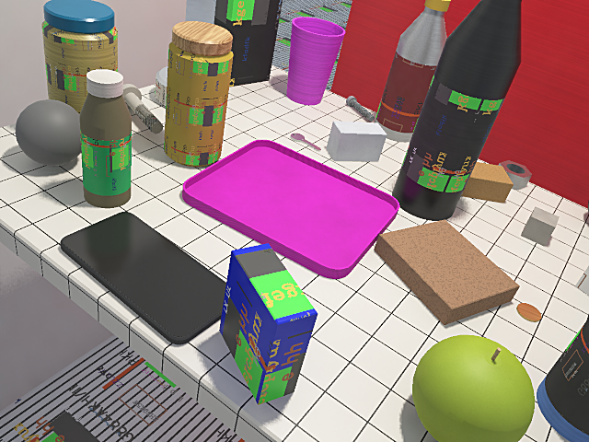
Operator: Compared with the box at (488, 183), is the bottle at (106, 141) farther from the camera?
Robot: no
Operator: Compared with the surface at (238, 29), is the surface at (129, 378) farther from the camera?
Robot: yes
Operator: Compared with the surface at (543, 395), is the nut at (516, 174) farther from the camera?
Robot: yes
